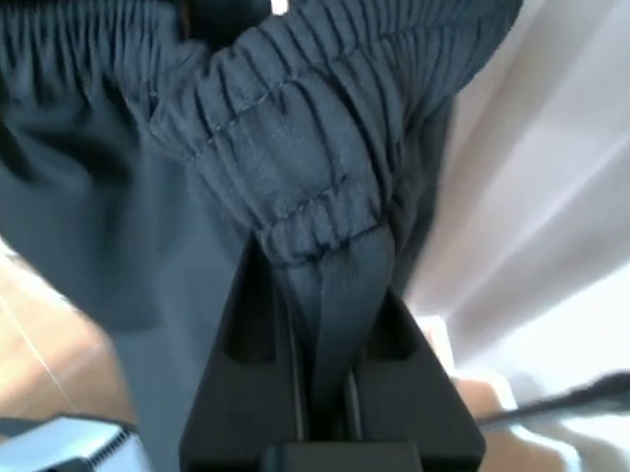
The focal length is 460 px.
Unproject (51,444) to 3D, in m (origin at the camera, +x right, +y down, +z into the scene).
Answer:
(-0.527, 0.419, 0.858)

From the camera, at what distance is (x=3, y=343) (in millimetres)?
1116

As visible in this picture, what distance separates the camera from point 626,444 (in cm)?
95.3

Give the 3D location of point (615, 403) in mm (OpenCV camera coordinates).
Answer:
(256, 144, 418)

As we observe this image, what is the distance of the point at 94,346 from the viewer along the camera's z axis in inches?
45.52

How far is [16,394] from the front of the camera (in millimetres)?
1076

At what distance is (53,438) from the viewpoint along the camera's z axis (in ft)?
2.840

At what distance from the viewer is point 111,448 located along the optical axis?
2.831 ft

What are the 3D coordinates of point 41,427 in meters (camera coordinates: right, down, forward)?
(-0.551, 0.389, 0.864)

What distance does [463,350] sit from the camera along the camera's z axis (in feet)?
3.839

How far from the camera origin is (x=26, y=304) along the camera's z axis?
117.3cm

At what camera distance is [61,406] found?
1.079 metres
